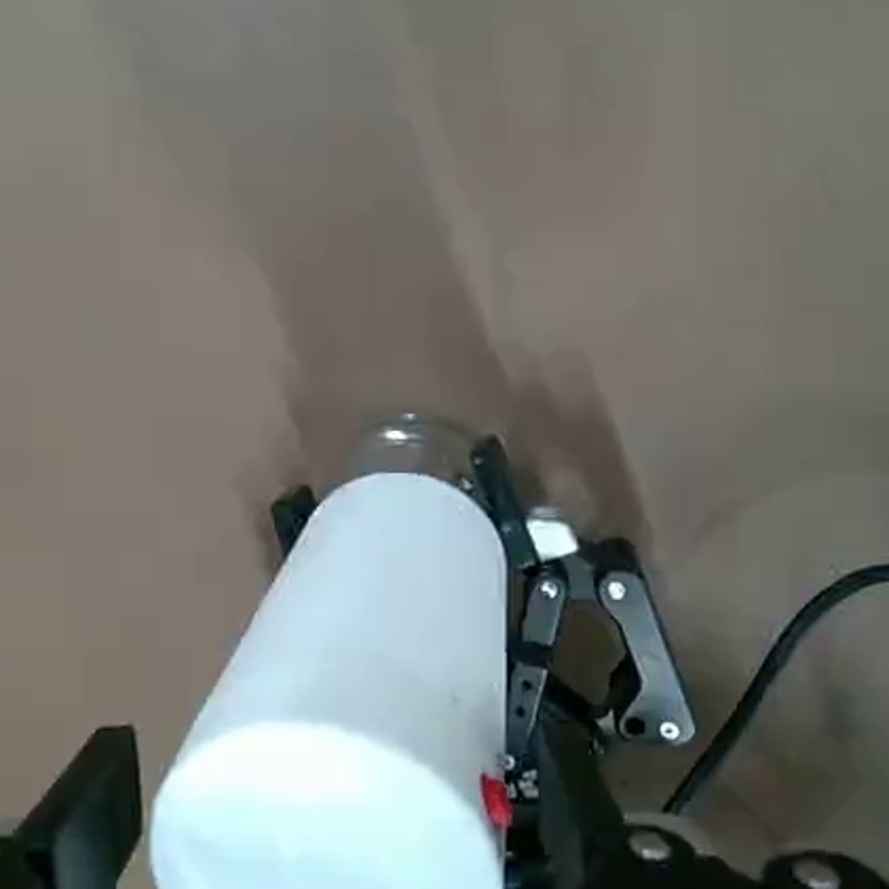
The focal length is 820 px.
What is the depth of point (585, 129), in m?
0.253
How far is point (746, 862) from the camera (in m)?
0.333
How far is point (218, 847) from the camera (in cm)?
12.9
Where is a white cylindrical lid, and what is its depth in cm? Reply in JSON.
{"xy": [324, 824], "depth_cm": 12.5}
